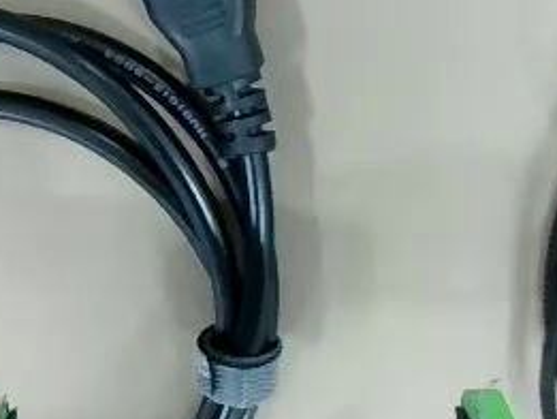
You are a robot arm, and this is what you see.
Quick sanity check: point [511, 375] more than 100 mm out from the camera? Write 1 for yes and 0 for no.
1
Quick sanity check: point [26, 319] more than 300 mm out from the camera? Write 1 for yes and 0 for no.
0
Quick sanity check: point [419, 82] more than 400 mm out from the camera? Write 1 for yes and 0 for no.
0
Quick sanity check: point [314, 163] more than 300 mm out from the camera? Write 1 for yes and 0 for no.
0
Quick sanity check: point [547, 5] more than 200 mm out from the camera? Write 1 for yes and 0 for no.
0
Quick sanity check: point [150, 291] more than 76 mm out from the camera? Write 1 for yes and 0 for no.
1
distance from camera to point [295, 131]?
~172 mm
